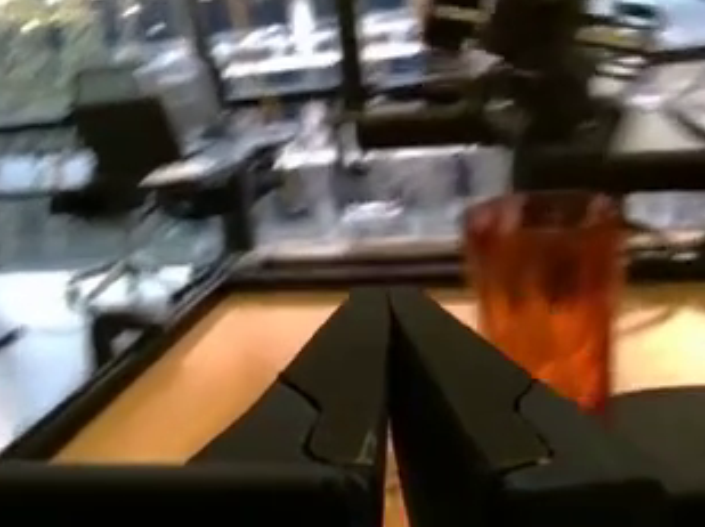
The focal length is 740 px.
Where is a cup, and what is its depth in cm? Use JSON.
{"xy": [544, 236], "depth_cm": 40.3}
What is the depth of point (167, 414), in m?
0.578
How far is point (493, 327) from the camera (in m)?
0.430
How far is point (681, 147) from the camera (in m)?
1.003
